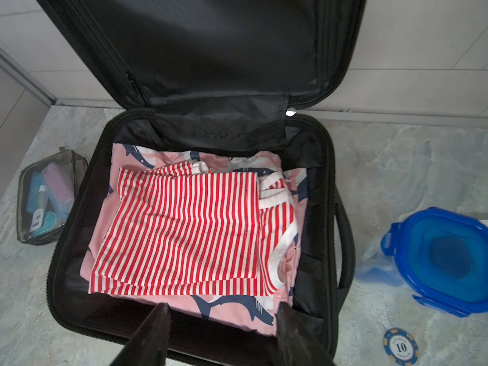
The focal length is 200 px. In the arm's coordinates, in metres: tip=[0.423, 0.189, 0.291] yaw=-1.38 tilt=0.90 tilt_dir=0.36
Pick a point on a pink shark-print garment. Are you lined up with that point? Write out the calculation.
Pink shark-print garment: at (138, 159)
Where the gripper would land, going straight down: (247, 300)
Error right in the picture ≈ -0.179 m
Error up in the picture ≈ 0.216 m
Picture right, in the arm's axes = (cos(yaw), sin(yaw)) = (cos(-1.38), sin(-1.38)) = (0.190, -0.982)
Picture up, in the arm's axes = (-sin(yaw), cos(yaw)) = (0.982, 0.190)
Move = error right × picture right + error up × picture up = -0.179 × (0.190, -0.982) + 0.216 × (0.982, 0.190) = (0.178, 0.217) m
New position = tip + move = (0.423, 0.189) + (0.178, 0.217) = (0.601, 0.406) m
Length of the move = √(0.178² + 0.217²) = 0.281 m
Lined up (within 0.02 m)? 0.281 ≥ 0.02, so no
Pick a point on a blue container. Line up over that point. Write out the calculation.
Blue container: at (449, 259)
Where the gripper would land, going straight down: (247, 300)
Error right in the picture ≈ 0.201 m
Error up in the picture ≈ 0.034 m
Picture right, in the arm's axes = (cos(yaw), sin(yaw)) = (cos(-1.38), sin(-1.38)) = (0.190, -0.982)
Picture up, in the arm's axes = (-sin(yaw), cos(yaw)) = (0.982, 0.190)
Move = error right × picture right + error up × picture up = 0.201 × (0.190, -0.982) + 0.034 × (0.982, 0.190) = (0.072, -0.191) m
New position = tip + move = (0.423, 0.189) + (0.072, -0.191) = (0.495, -0.002) m
Length of the move = √(0.072² + (-0.191)²) = 0.204 m
Lined up to begin with (within 0.02 m)? 0.204 ≥ 0.02, so no
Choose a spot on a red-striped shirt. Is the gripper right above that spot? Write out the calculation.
Red-striped shirt: at (189, 228)
Where the gripper would land, going straight down: (247, 300)
Error right in the picture ≈ -0.087 m
Error up in the picture ≈ 0.097 m
Picture right, in the arm's axes = (cos(yaw), sin(yaw)) = (cos(-1.38), sin(-1.38)) = (0.190, -0.982)
Picture up, in the arm's axes = (-sin(yaw), cos(yaw)) = (0.982, 0.190)
Move = error right × picture right + error up × picture up = -0.087 × (0.190, -0.982) + 0.097 × (0.982, 0.190) = (0.079, 0.104) m
New position = tip + move = (0.423, 0.189) + (0.079, 0.104) = (0.502, 0.293) m
Length of the move = √(0.079² + 0.104²) = 0.131 m
Lined up (within 0.02 m)? 0.131 ≥ 0.02, so no
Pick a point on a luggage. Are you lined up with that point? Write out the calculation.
Luggage: at (221, 47)
Where the gripper would land, going straight down: (247, 300)
Error right in the picture ≈ -0.007 m
Error up in the picture ≈ 0.281 m
Picture right, in the arm's axes = (cos(yaw), sin(yaw)) = (cos(-1.38), sin(-1.38)) = (0.190, -0.982)
Picture up, in the arm's axes = (-sin(yaw), cos(yaw)) = (0.982, 0.190)
Move = error right × picture right + error up × picture up = -0.007 × (0.190, -0.982) + 0.281 × (0.982, 0.190) = (0.275, 0.060) m
New position = tip + move = (0.423, 0.189) + (0.275, 0.060) = (0.698, 0.249) m
Length of the move = √(0.275² + 0.060²) = 0.281 m
Lined up (within 0.02 m)? 0.281 ≥ 0.02, so no
